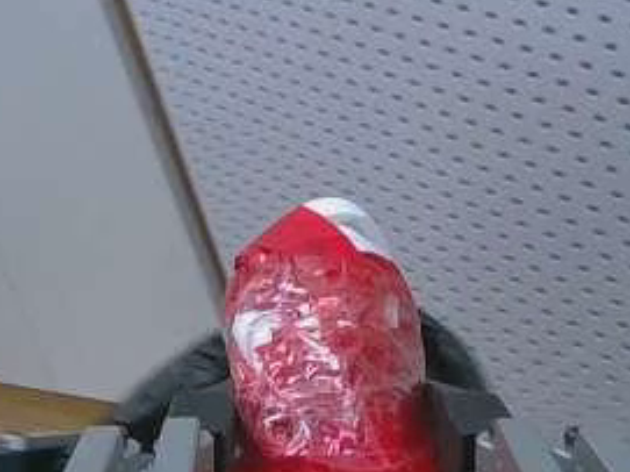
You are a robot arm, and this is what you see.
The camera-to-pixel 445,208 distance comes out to 64.8 centimeters.
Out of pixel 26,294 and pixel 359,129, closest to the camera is pixel 359,129.
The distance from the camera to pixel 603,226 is 57.6 centimeters.
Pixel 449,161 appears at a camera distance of 62.7 centimeters.
